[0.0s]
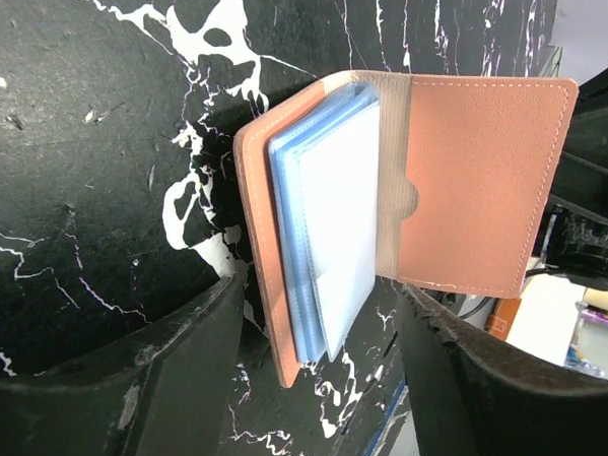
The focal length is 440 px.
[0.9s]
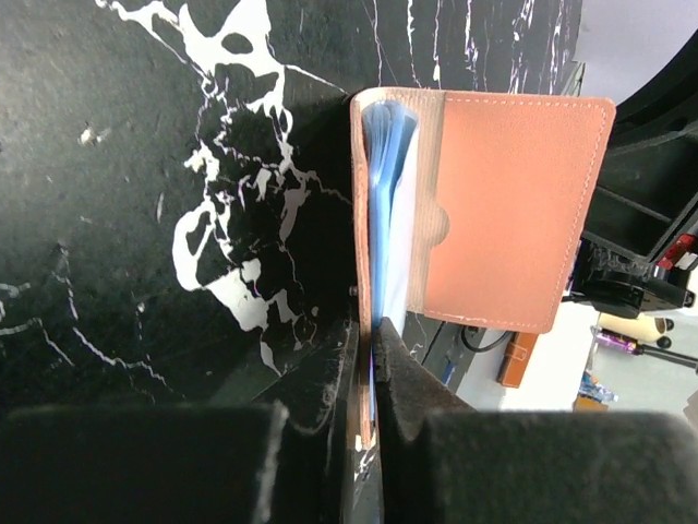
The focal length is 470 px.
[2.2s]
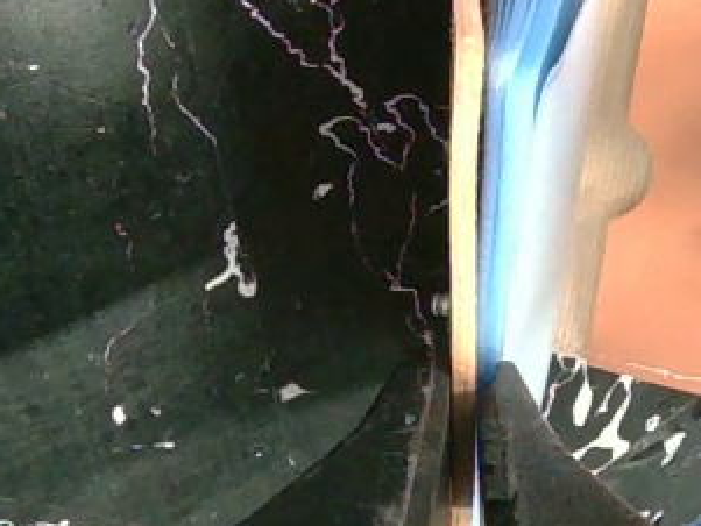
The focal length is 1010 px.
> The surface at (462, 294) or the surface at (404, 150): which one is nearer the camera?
the surface at (462, 294)
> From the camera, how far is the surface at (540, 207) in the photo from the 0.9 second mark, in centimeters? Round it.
~17 cm
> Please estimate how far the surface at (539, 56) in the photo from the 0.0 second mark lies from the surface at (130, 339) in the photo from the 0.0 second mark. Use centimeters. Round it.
~55 cm
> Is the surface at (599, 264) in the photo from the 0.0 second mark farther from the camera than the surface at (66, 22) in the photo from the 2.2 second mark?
yes
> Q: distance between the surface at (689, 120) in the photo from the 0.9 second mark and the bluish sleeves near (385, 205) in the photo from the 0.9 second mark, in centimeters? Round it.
~16 cm
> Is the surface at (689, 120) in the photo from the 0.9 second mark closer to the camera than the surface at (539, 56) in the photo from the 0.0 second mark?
yes
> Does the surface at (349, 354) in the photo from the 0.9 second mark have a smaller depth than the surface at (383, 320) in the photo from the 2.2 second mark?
yes
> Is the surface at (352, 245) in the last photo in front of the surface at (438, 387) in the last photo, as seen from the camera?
no
